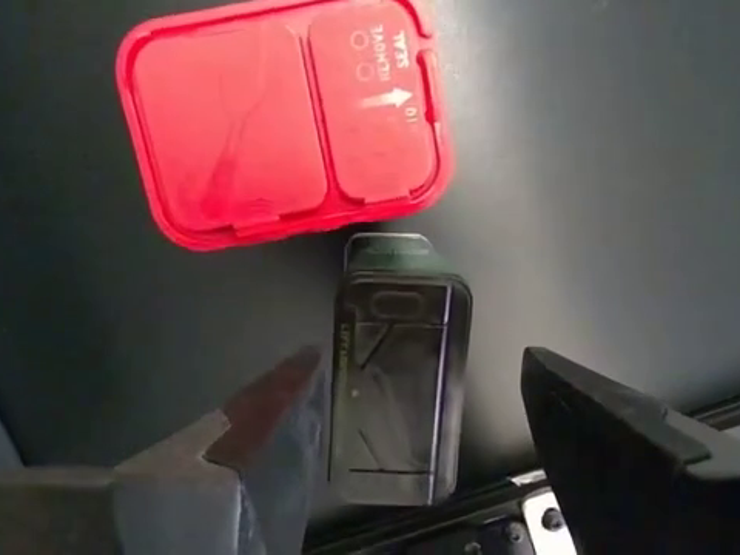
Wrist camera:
What's the z-distance of point 657,128 from the camera? Use a full sentence. In this image, the depth of point 657,128 is roughly 18 cm.
What's the z-distance of point 82,358 from the camera? Use a full sentence. In this image, the depth of point 82,358 is roughly 19 cm.
What's the z-distance of point 572,26 from the camera? Use a full sentence. In this image, the depth of point 572,26 is roughly 17 cm.
What's the z-distance of point 457,47 from the camera? Use a full sentence. In this image, the depth of point 457,47 is roughly 17 cm.
What's the z-distance of point 714,242 from the camera? Use a full sentence. In this image, the depth of point 714,242 is roughly 18 cm.
What's the z-distance of point 74,406 from the camera? Use a full sentence. In this image, the depth of point 74,406 is roughly 20 cm.
How far is point 518,56 from where the picture was taken? Use a full sentence. The camera is separated from point 518,56 by 17 cm.
How much is the distance from point 74,406 to point 657,128? Use a full sentence. The distance of point 74,406 from point 657,128 is about 25 cm.
